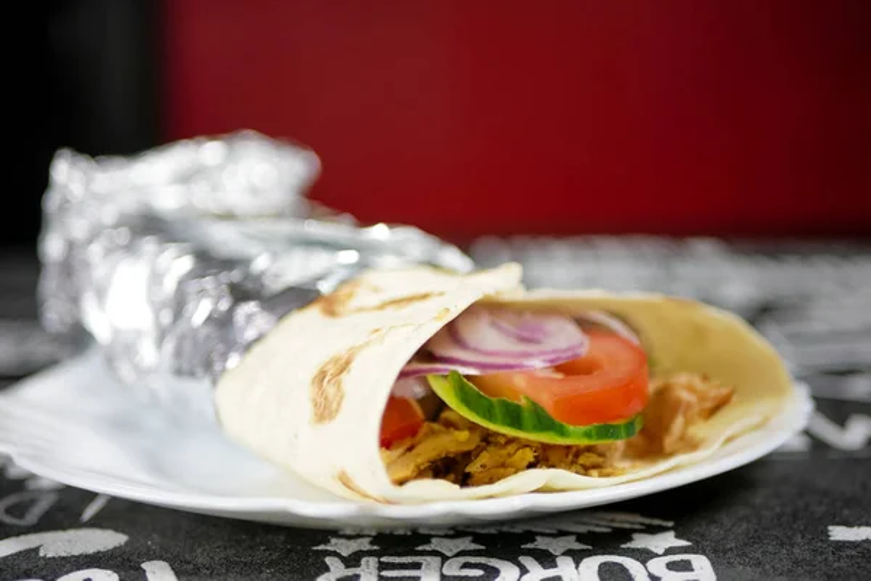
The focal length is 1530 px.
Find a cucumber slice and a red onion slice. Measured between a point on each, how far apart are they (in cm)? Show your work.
Cucumber slice: pixel (523, 416), depth ≈ 38.4 cm
Red onion slice: pixel (501, 343), depth ≈ 40.7 cm
Difference across the image ≈ 1.8 cm
Depth difference = 40.7 - 38.4 = 2.3 cm
Total distance = sqrt(difference across the image^2 + depth difference^2) = sqrt(1.8^2 + 2.3^2) = 2.9 cm
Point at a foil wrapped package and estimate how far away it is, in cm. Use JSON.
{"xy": [199, 254], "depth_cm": 48.0}
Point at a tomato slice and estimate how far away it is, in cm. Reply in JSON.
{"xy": [581, 384], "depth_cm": 39.5}
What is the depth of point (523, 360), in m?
0.40
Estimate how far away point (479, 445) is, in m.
0.39
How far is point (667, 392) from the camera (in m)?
0.43
